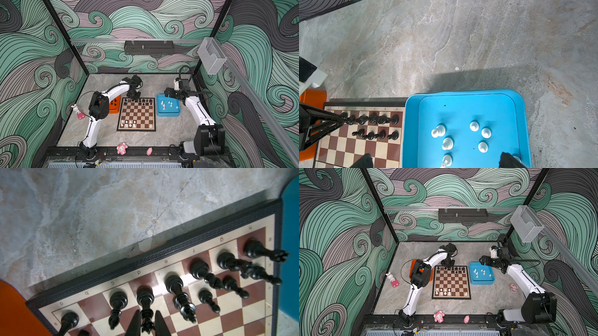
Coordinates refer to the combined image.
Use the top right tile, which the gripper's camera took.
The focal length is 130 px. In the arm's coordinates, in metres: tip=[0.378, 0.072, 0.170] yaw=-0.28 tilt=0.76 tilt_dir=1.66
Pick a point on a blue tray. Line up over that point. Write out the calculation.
Blue tray: pixel (411, 133)
Spot straight below the gripper: (462, 135)
Error right in the picture ≈ -0.092 m
Error up in the picture ≈ 0.005 m
Picture right, in the arm's axes = (cos(yaw), sin(yaw)) = (cos(-0.28), sin(-0.28)) = (0.961, -0.276)
Picture up, in the arm's axes = (-sin(yaw), cos(yaw)) = (0.276, 0.961)
Move = error right × picture right + error up × picture up = -0.092 × (0.961, -0.276) + 0.005 × (0.276, 0.961) = (-0.087, 0.030) m
Target = tip + move = (0.378, 0.072) + (-0.087, 0.030) = (0.291, 0.102) m
Distance to move = √((-0.087)² + 0.030²) = 0.092 m
Lined up to begin with (within 0.02 m)? 0.092 ≥ 0.02, so no
